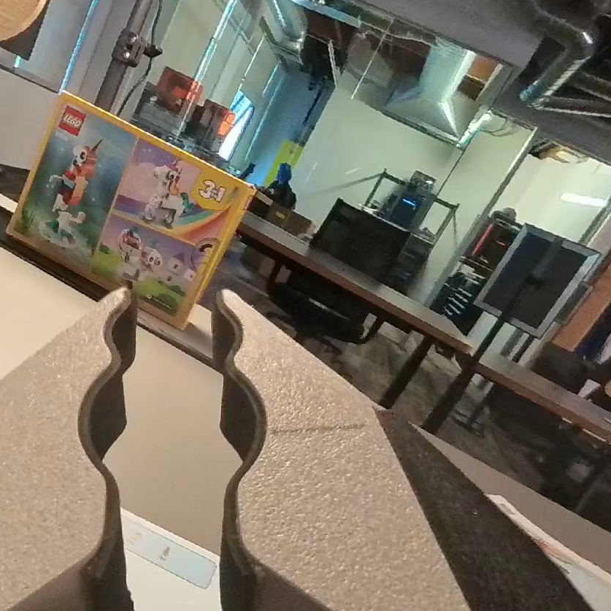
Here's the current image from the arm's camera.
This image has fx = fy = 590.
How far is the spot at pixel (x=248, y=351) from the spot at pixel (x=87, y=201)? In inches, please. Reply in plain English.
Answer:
Going straight from the spot at pixel (x=248, y=351) to the spot at pixel (x=87, y=201) covers 18.0in.
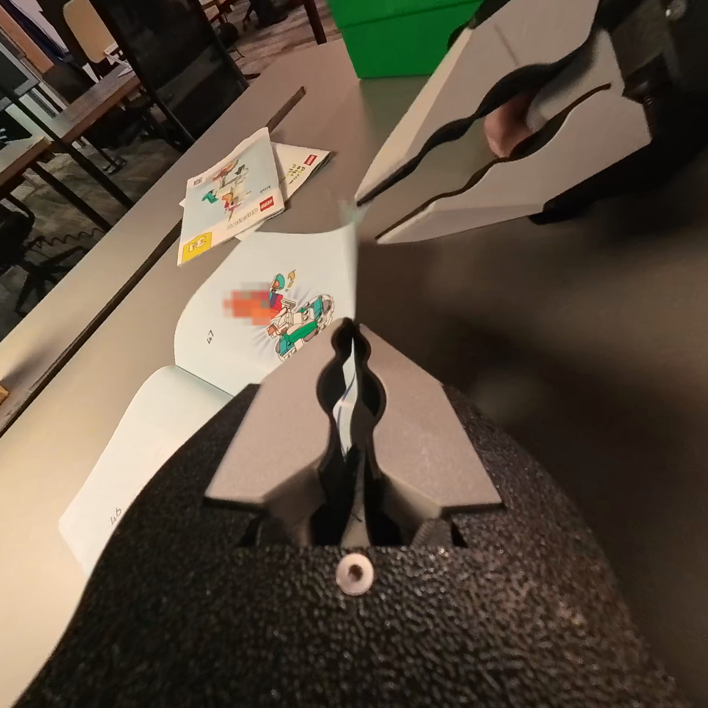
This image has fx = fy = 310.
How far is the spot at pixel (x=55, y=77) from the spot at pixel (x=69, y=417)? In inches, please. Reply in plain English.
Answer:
Going straight from the spot at pixel (x=55, y=77) to the spot at pixel (x=69, y=417) covers 194.3in.
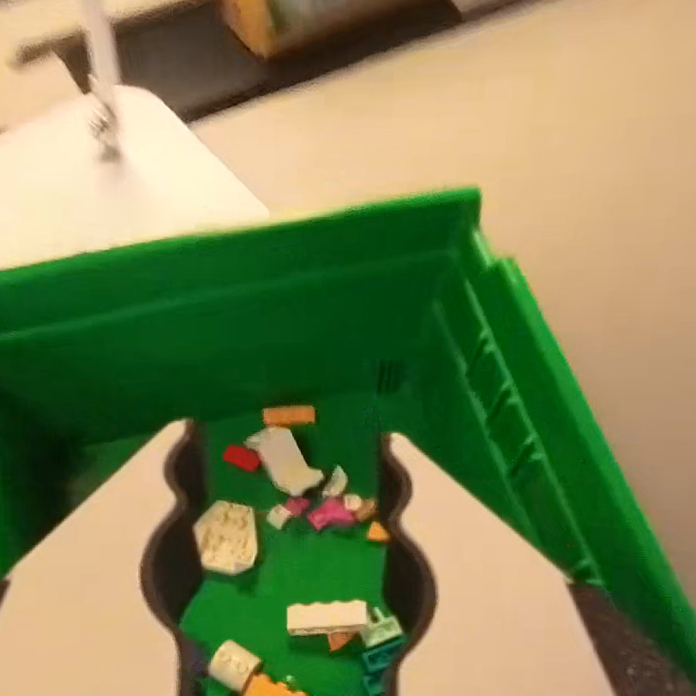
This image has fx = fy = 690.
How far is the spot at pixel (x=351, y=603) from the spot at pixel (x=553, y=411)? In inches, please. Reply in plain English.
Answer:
Going straight from the spot at pixel (x=351, y=603) to the spot at pixel (x=553, y=411) covers 4.2in.
